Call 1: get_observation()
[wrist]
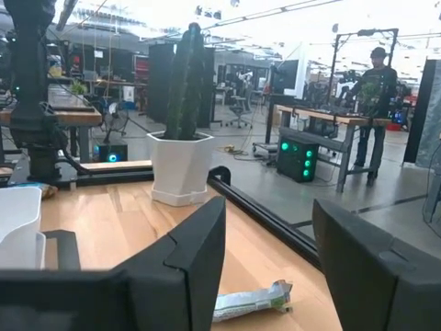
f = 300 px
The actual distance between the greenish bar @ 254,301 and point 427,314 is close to 32 cm.
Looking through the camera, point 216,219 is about 9 cm away.
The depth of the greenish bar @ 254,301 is 34 cm.
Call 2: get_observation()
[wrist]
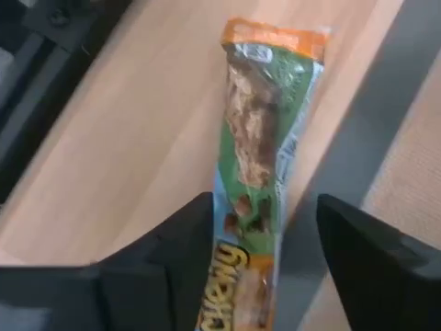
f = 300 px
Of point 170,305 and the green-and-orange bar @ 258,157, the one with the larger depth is the green-and-orange bar @ 258,157.
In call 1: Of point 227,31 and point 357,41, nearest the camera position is point 357,41.
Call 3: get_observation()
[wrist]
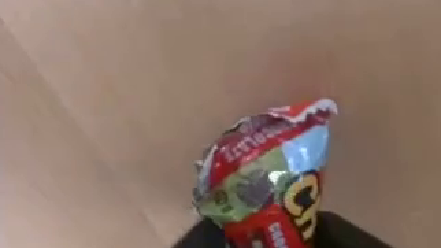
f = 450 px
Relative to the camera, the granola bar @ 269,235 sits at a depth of 9 cm.
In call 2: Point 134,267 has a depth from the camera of 6 cm.
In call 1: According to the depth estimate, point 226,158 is 498 cm from the camera.
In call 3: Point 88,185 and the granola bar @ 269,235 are 5 cm apart.
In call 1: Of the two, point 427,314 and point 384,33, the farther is point 384,33.
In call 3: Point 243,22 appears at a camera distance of 10 cm.
